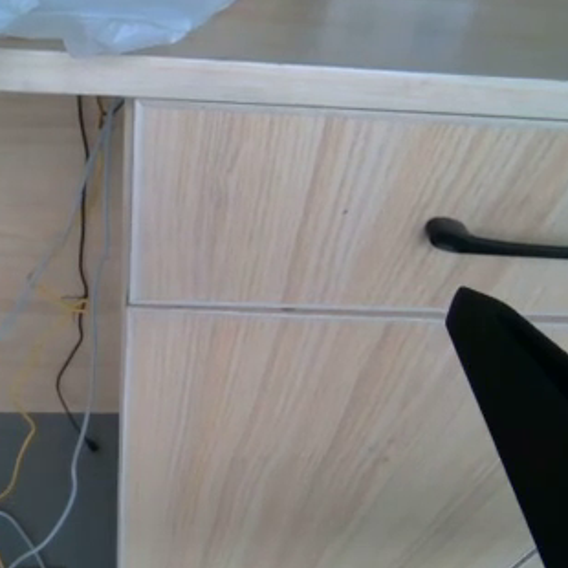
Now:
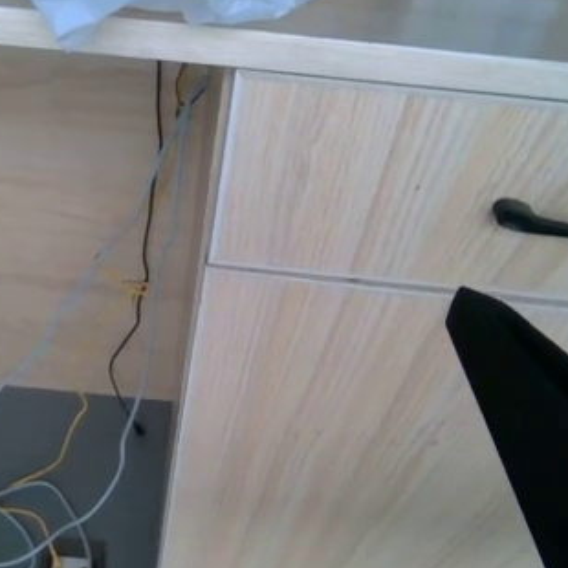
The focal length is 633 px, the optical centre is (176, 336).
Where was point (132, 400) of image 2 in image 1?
[82, 417]
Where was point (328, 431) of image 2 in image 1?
[277, 457]
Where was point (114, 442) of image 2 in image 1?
[65, 464]
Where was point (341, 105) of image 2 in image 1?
[255, 131]
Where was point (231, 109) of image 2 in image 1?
[135, 141]
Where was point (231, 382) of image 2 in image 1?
[170, 418]
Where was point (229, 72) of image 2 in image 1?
[129, 101]
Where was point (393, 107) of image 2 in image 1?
[311, 129]
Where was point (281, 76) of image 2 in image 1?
[185, 103]
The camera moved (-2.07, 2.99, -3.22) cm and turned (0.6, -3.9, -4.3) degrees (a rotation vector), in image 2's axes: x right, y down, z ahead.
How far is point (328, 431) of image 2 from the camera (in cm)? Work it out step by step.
Same point in image 1: (277, 457)
Lens distortion: small
With the camera's turn undone = (277, 457) rotated by (-0.6, 3.9, 4.3) degrees = (312, 474)
Disparity in y = 474 - 431 = 43 px
Pixels from centre = 474 - 336 = 138 px
Depth = (focal length * move down - pixels from centre * move ahead) / disparity = (633 * 2.99 - 138 * (-3.22)) / 43 = (1892.67 - (-444.36)) / 43 = 2337.03 / 43 = 54.3 cm
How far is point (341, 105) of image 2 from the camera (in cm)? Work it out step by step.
Same point in image 1: (255, 131)
Lens distortion: small
With the camera's turn undone = (255, 131) rotated by (-0.6, 3.9, 4.3) degrees = (314, 144)
Disparity in y = 144 - 105 = 39 px
Pixels from centre = 144 - 336 = -192 px
Depth = (focal length * move down - pixels from centre * move ahead) / disparity = (633 * 2.99 - (-192) * (-3.22)) / 39 = (1892.67 - 618.24) / 39 = 1274.43 / 39 = 32.7 cm
